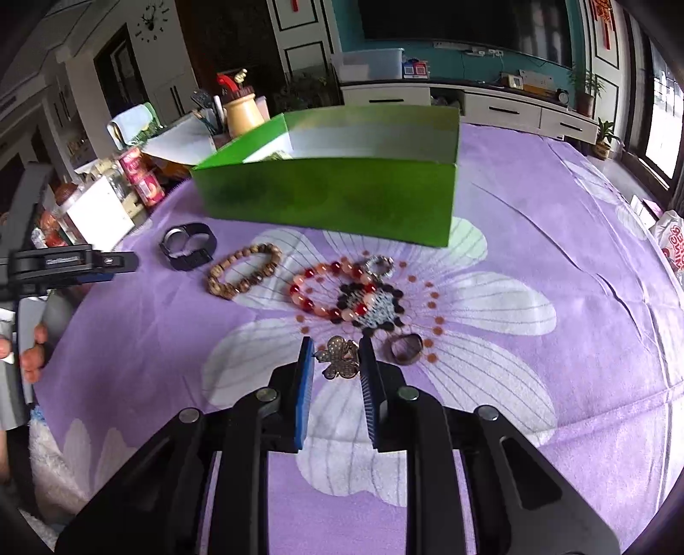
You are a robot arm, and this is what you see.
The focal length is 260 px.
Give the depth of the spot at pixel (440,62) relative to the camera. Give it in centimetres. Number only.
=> 135.3
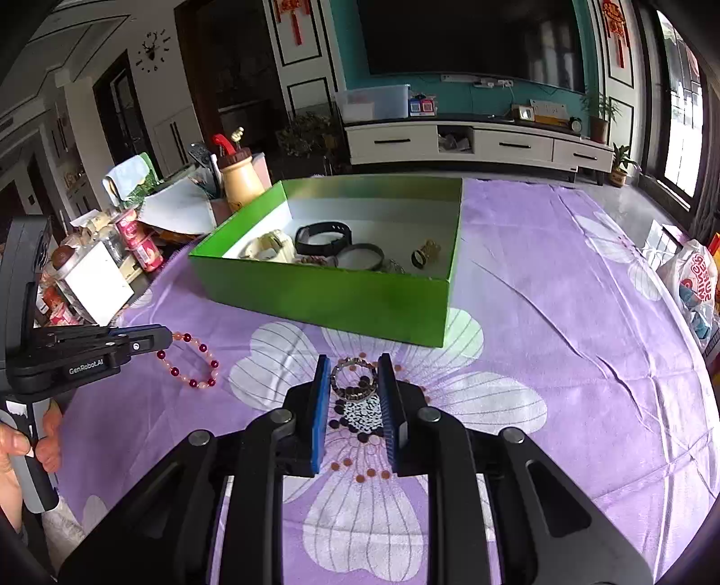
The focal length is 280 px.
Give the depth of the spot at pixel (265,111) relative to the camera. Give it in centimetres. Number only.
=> 307.9
